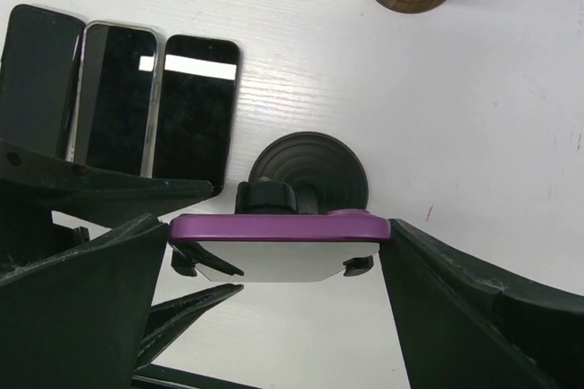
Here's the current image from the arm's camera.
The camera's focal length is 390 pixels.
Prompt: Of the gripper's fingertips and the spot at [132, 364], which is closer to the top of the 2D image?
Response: The gripper's fingertips are closer to the top edge than the spot at [132, 364].

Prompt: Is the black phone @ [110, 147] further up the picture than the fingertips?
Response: Yes.

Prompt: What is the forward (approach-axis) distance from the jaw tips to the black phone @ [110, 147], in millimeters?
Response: Projected onto the approach axis, the distance from the fingertips to the black phone @ [110, 147] comes to 175 millimeters.

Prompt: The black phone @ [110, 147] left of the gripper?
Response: yes

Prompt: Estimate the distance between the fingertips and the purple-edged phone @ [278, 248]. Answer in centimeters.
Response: The Euclidean distance from the gripper fingertips to the purple-edged phone @ [278, 248] is 2.8 centimeters.

